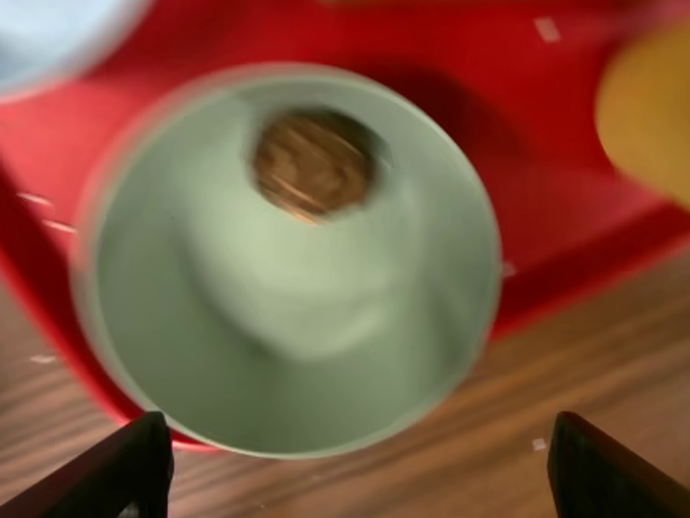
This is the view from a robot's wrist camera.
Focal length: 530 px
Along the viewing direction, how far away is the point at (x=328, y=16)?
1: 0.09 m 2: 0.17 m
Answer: 2
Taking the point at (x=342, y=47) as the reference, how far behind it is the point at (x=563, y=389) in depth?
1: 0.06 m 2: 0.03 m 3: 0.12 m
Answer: 1
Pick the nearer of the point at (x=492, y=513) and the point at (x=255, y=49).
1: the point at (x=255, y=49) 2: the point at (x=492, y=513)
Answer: 1
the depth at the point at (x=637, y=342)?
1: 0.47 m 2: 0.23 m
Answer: 2
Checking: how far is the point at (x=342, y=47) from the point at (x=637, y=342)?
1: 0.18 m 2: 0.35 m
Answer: 1
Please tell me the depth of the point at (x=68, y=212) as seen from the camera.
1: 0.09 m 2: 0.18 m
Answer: 2
